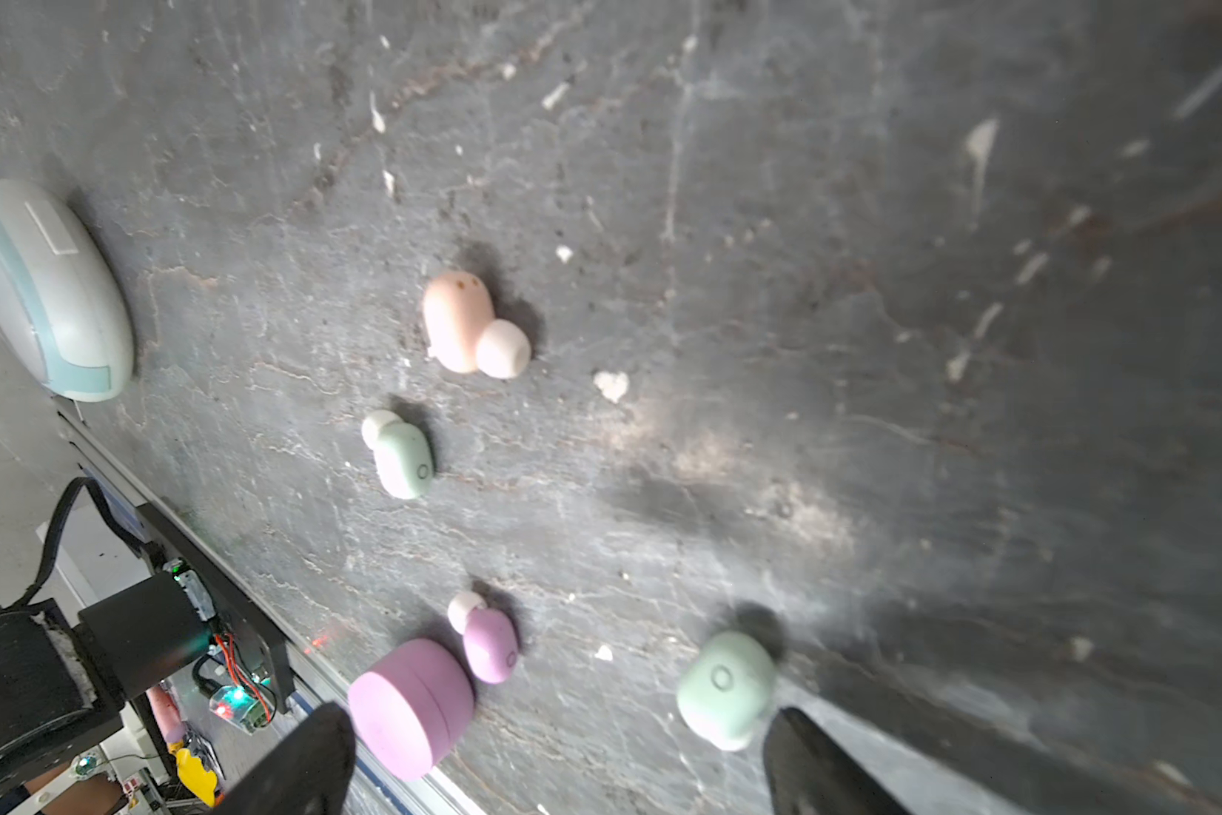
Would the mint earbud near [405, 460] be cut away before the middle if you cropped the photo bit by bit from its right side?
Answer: No.
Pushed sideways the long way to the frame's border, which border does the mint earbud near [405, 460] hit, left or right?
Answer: Right.
